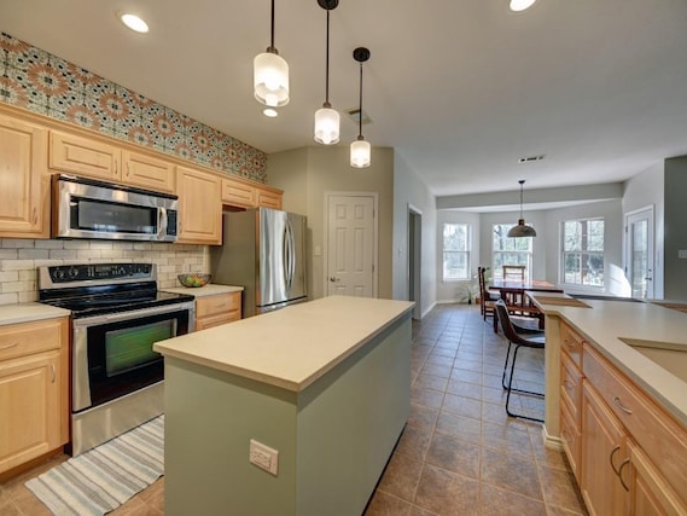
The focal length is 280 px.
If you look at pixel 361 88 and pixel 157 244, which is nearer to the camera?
pixel 361 88

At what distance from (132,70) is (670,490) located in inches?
141

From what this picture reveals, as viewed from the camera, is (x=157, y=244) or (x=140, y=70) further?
(x=157, y=244)

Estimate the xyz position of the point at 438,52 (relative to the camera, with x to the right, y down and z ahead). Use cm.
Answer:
(67, -144, 198)

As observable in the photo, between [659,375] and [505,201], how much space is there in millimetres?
6061

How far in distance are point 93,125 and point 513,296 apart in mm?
6272

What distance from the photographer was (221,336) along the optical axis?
1.26 meters

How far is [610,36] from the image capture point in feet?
5.91

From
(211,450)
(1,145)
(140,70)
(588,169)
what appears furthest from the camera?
(588,169)

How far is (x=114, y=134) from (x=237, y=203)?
3.84 ft

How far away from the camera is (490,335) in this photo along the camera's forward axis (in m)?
4.40

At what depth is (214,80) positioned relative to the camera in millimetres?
2347

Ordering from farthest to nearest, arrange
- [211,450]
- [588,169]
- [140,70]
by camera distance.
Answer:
[588,169]
[140,70]
[211,450]

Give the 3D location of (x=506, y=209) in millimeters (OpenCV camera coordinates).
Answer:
(3985, -1184, 6930)

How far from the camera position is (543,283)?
16.8ft

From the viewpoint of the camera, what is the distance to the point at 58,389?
1.70 m

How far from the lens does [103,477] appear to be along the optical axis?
1.61m

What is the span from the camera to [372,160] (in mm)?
3740

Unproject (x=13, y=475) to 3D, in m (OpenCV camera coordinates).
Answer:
(-1.86, 1.23, 1.60)

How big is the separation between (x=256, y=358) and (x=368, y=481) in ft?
3.18

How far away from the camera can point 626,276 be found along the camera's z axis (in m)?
5.25

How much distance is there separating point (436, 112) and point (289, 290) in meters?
2.46

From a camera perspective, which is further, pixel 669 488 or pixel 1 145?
pixel 1 145
